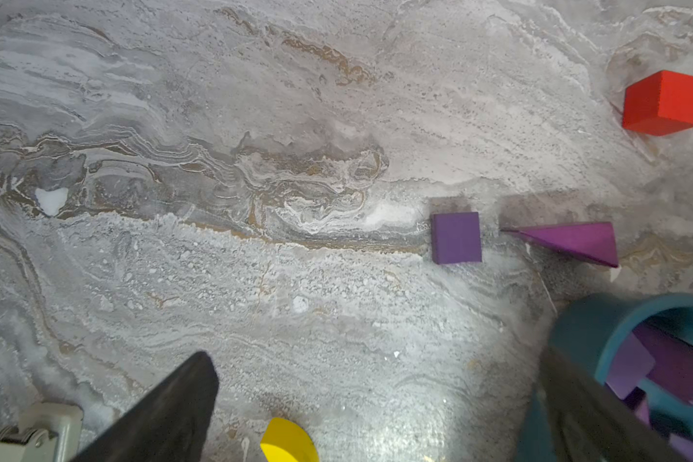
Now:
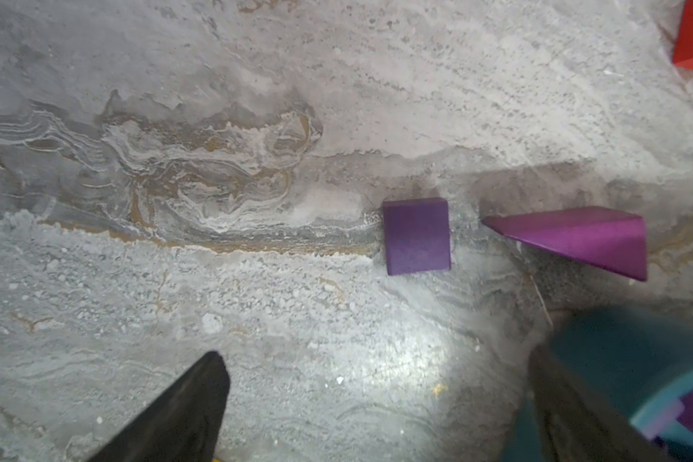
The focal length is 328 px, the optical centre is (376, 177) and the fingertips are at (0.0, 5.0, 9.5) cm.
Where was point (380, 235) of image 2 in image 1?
[428, 239]
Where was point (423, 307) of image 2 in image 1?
[460, 295]
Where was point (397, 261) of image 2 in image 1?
[442, 255]
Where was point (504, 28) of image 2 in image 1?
[510, 101]
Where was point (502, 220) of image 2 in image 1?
[515, 229]
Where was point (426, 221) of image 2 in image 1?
[463, 226]
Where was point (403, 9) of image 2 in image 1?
[444, 87]
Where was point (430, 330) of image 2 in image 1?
[465, 314]
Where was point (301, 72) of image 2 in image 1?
[376, 124]
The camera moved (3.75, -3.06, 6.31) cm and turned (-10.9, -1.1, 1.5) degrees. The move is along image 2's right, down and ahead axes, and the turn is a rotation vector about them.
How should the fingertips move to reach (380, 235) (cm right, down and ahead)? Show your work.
In image 1: (428, 239)
Lens distortion: small
Corrected for the turn = (428, 239) rotated by (10.9, 1.1, -1.5) degrees = (434, 175)
Shift in y = 175 − 235 = -60 px
Pixels from centre = 175 − 177 = -2 px
Depth = (focal length × move down − pixels from centre × move ahead) ÷ shift = (328 × (-3.06) − (-2) × 6.31) ÷ (-60) = (-1003.68 − (-12.62)) ÷ (-60) = -991.06 ÷ (-60) = 16.5 cm
Right of the camera ≈ 0.2 cm
Down from the camera ≈ 2.7 cm
From the fingertips = (right, down, depth) − fingertips = (0.2, 2.7, 16.5) − (0.0, 5.0, 9.5) = (0.2, -2.3, 7.0) cm
Between the fingers? no
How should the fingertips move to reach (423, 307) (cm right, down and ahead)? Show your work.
In image 1: (460, 295)
Lens distortion: small
Corrected for the turn = (460, 295) rotated by (10.9, 1.1, -1.5) degrees = (465, 227)
Shift in y = 227 − 307 = -80 px
Pixels from centre = 227 − 177 = 50 px
Depth = (focal length × move down − pixels from centre × move ahead) ÷ shift = (328 × (-3.06) − 50 × 6.31) ÷ (-80) = (-1003.68 − 315.5) ÷ (-80) = -1319.18 ÷ (-80) = 16.5 cm
Right of the camera ≈ 2.4 cm
Down from the camera ≈ 6.1 cm
From the fingertips = (right, down, depth) − fingertips = (2.4, 6.1, 16.5) − (0.0, 5.0, 9.5) = (2.4, 1.1, 7.0) cm
Between the fingers? no
